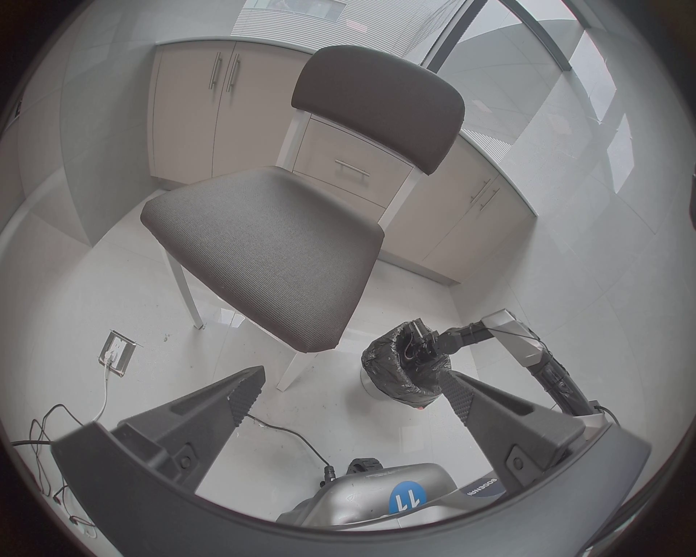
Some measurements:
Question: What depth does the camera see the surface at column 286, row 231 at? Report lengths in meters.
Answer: 0.282 meters.

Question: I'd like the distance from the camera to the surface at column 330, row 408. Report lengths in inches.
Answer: Its depth is about 20.9 inches.

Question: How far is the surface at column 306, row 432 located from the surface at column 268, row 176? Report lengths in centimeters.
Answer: ~69.5 centimeters

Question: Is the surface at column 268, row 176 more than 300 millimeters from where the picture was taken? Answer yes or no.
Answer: Yes

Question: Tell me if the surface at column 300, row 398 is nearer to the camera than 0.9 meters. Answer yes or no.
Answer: Yes

